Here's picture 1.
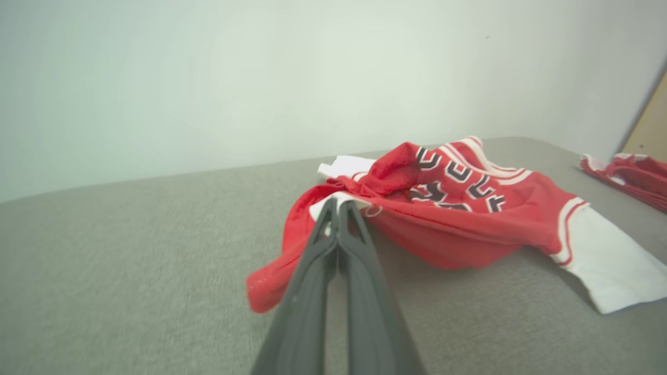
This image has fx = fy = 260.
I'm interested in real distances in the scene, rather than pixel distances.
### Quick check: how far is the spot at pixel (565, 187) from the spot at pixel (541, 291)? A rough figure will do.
roughly 24 cm

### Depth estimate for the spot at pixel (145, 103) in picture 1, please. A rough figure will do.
roughly 45 cm

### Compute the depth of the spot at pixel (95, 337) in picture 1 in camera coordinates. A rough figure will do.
roughly 16 cm

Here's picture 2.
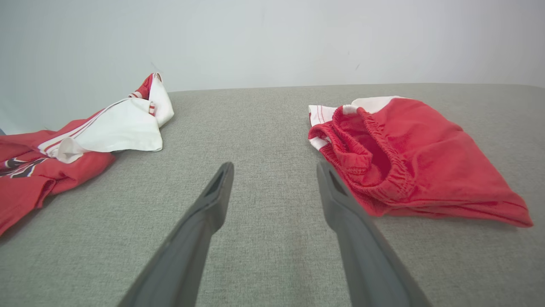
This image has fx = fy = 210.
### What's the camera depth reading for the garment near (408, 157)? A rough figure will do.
roughly 19 cm

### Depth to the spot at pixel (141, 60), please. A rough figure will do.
roughly 57 cm

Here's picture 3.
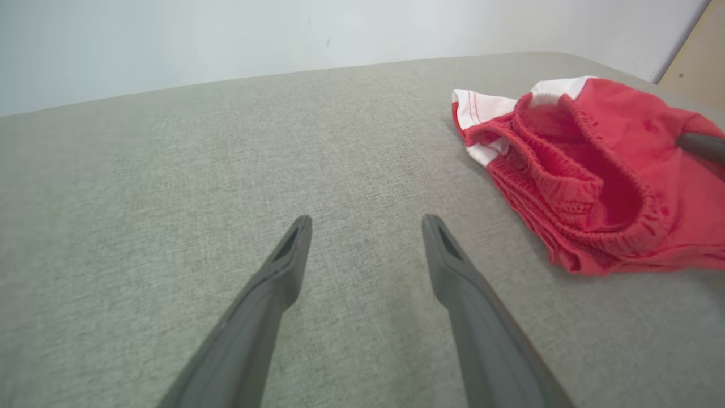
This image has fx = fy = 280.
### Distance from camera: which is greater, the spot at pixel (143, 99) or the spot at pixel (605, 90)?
the spot at pixel (143, 99)

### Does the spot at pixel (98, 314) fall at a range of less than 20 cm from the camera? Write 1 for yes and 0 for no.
1

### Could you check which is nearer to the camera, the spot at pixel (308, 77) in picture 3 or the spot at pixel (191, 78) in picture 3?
the spot at pixel (308, 77) in picture 3

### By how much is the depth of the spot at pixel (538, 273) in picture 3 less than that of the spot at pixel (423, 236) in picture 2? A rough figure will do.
2 cm

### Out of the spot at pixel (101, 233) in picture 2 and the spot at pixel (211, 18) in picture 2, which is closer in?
the spot at pixel (101, 233) in picture 2

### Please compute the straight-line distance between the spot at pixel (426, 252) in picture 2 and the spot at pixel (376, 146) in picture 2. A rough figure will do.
roughly 10 cm

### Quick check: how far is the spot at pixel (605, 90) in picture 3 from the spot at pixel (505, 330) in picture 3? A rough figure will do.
roughly 25 cm

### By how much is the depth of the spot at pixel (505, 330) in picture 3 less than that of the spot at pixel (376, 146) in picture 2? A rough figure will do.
13 cm

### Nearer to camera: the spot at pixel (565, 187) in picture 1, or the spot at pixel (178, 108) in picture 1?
the spot at pixel (565, 187) in picture 1

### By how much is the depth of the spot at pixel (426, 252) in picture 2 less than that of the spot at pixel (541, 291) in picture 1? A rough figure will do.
4 cm

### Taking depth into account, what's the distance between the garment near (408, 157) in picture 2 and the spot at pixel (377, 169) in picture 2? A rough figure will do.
roughly 3 cm

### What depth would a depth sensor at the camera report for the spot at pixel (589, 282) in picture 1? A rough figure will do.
roughly 21 cm

